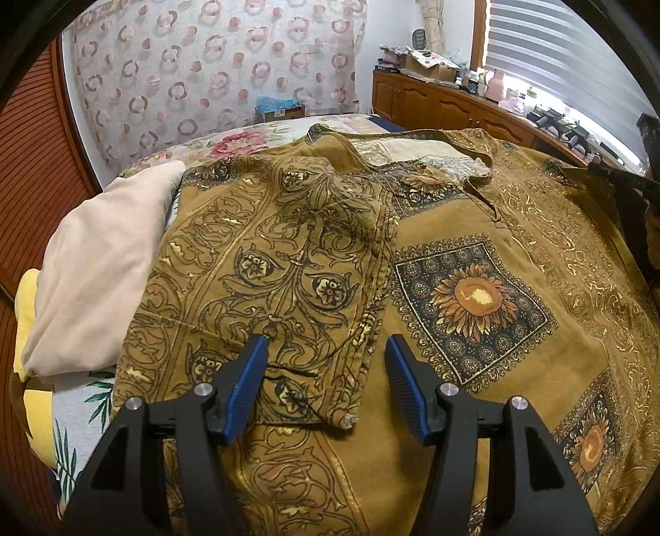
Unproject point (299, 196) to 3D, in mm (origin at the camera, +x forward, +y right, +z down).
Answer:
(166, -19, -52)

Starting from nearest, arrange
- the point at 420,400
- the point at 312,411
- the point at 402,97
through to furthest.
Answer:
1. the point at 420,400
2. the point at 312,411
3. the point at 402,97

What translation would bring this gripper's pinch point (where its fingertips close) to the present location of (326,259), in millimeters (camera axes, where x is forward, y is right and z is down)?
(21, 0, -43)

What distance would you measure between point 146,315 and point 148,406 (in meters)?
0.064

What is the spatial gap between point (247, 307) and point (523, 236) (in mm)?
236

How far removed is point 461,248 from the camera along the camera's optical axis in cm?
16.7

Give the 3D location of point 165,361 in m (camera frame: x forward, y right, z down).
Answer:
(0.100, -0.079, 0.043)

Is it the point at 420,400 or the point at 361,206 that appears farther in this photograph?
the point at 361,206

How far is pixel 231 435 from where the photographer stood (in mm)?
60

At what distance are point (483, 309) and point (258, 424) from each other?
0.142m

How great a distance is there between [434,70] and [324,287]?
1860 mm

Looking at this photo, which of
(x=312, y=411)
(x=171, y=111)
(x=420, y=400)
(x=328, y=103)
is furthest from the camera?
(x=328, y=103)

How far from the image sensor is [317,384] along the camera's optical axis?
11.0 centimetres

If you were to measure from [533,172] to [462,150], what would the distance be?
0.142m

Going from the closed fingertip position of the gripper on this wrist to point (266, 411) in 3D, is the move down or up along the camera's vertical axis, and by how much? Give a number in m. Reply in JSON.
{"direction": "down", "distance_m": 0.028}

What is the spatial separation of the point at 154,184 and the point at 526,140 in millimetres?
1456

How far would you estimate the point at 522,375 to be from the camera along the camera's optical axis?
0.105m

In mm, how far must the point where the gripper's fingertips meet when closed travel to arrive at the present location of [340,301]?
22

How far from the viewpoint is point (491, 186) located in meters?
0.229

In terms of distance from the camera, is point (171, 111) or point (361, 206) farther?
point (171, 111)

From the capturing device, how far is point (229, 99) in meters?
1.452

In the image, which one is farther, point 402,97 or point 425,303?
point 402,97

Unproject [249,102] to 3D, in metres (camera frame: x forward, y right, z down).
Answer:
(1.529, -0.585, -1.289)

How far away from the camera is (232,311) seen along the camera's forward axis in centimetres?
12.5

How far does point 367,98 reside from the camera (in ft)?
6.080

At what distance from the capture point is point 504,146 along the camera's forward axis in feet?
1.084

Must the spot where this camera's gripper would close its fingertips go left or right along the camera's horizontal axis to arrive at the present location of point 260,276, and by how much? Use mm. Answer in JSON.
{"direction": "left", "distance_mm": 37}
